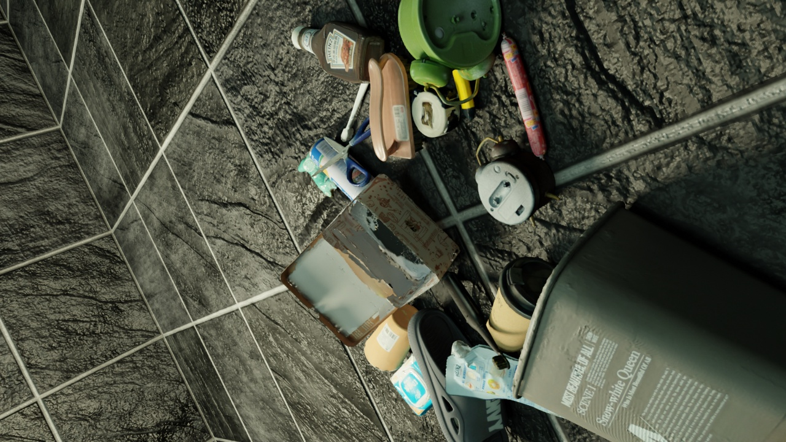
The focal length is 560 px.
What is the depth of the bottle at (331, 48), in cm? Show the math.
Edges: (291, 37), (369, 75)
Physical span across the line of sight ≈ 13.1 cm
Span in pixels = √((369 − 291)² + (75 − 37)²) = 87 px
Depth = focal length × physical span ÷ span in pixels = 560 × 13.1 ÷ 87 = 84.3 cm
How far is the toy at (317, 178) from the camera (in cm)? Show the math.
Edges: (301, 161), (333, 191)
Physical span across the line of sight ≈ 8.0 cm
Span in pixels = √((333 − 301)² + (191 − 161)²) = 44 px
Depth = focal length × physical span ÷ span in pixels = 560 × 8.0 ÷ 44 = 101.8 cm
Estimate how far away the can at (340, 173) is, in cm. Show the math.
Edges: (314, 144), (363, 189)
Physical span across the line of sight ≈ 11.4 cm
Span in pixels = √((363 − 314)² + (189 − 144)²) = 67 px
Depth = focal length × physical span ÷ span in pixels = 560 × 11.4 ÷ 67 = 95.3 cm
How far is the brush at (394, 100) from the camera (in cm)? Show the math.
Edges: (384, 54), (394, 158)
Physical span across the line of sight ≈ 14.7 cm
Span in pixels = √((394 − 384)² + (158 − 54)²) = 104 px
Depth = focal length × physical span ÷ span in pixels = 560 × 14.7 ÷ 104 = 79.2 cm
